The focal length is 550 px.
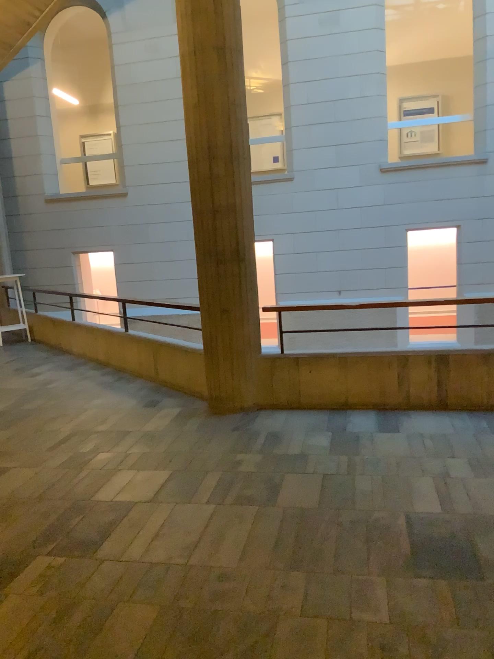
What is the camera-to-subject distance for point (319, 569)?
2.52m

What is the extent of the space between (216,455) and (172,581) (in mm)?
1482

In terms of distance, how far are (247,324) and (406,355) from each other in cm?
143

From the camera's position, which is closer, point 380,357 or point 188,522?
point 188,522

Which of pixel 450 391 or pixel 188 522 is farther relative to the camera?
pixel 450 391

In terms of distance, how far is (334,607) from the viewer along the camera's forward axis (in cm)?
226

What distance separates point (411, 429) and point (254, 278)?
1876 millimetres

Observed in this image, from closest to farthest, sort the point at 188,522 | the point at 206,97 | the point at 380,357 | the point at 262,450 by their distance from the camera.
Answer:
the point at 188,522
the point at 262,450
the point at 206,97
the point at 380,357

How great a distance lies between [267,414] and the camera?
4.84 metres

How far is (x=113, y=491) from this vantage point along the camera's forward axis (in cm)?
345

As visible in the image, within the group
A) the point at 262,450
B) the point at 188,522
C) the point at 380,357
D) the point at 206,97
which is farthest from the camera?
the point at 380,357

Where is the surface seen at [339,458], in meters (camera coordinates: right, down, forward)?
(0.64, 0.93, 3.75)

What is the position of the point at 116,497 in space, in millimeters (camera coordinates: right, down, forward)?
(-805, 1079, 3375)

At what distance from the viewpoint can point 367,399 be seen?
477 centimetres

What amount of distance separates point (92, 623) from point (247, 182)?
11.9 ft

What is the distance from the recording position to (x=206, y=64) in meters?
4.45

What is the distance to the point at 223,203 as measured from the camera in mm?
4660

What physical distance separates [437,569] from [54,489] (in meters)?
2.36

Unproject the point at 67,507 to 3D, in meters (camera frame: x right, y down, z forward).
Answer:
(-1.07, 1.11, 3.27)

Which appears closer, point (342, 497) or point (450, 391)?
point (342, 497)

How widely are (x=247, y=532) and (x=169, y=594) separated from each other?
594 mm

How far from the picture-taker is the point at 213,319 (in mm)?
4797

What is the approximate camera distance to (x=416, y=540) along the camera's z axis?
2695mm
